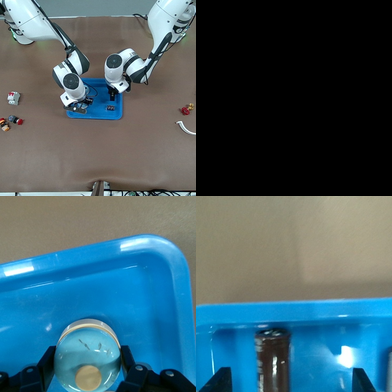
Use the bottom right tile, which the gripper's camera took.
Find the offset of the electrolytic capacitor located at (272, 369) from the fingertip point, expressed in the gripper frame. A rough figure will do.
left 1 centimetre / up 2 centimetres / back 2 centimetres
